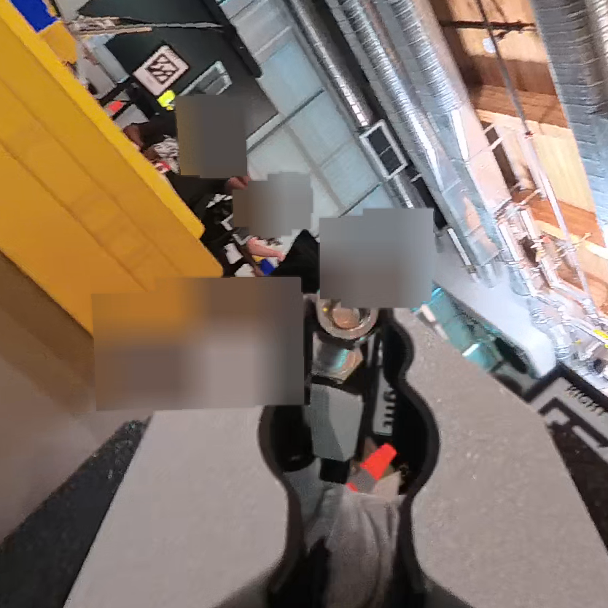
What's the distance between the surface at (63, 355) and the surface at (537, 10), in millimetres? Approximately 3275 millimetres.
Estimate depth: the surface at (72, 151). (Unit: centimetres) Close to 39.1 centimetres.
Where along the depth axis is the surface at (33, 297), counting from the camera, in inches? 15.5 inches from the camera.
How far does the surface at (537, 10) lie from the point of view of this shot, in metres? Close to 2.993 metres.
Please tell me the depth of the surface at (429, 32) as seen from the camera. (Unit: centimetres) Looks like 491.6 centimetres.
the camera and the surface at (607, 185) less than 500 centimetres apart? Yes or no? yes
